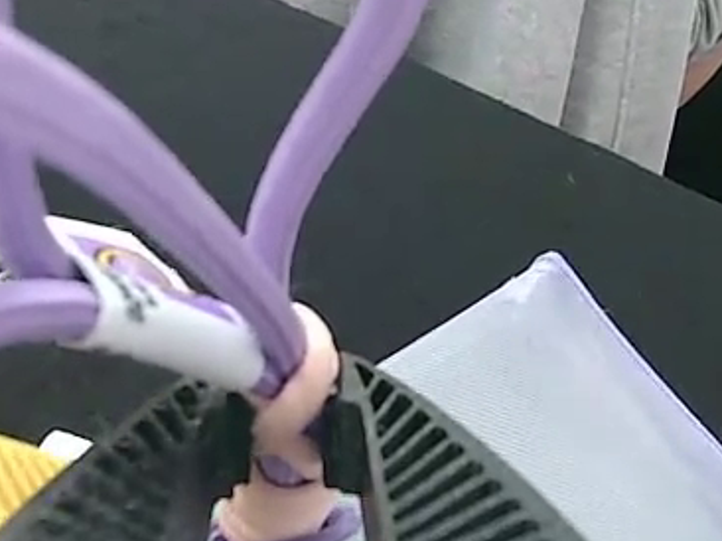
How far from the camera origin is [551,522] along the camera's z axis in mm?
94

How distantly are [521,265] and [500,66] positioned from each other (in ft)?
1.142

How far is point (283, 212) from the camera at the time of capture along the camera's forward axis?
0.112 metres

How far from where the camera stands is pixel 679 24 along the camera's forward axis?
0.714 metres

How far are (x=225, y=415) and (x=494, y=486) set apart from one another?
36 millimetres

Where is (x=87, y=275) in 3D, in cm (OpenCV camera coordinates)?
(-3.0, 0.1, 9.7)

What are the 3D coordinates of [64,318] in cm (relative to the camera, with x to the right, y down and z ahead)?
(-3.1, 0.5, 9.3)

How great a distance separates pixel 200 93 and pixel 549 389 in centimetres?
21.3

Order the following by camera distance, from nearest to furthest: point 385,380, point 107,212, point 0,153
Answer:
point 0,153, point 385,380, point 107,212

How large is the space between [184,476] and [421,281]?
0.855ft

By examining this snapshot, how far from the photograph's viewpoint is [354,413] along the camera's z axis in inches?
4.57

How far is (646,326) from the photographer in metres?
0.360

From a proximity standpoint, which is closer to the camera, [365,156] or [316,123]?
[316,123]

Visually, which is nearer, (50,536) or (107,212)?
(50,536)

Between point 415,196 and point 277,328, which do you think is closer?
point 277,328

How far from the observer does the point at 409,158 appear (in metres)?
0.411

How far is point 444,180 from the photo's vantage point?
1.323 ft

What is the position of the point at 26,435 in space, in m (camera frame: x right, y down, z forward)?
(-0.105, 0.052, 0.284)

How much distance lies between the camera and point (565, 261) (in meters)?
0.378

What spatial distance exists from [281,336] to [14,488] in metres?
0.062

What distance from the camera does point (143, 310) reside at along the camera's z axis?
0.326 ft

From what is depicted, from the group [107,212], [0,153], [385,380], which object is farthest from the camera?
[107,212]

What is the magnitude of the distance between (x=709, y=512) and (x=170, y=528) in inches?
10.06
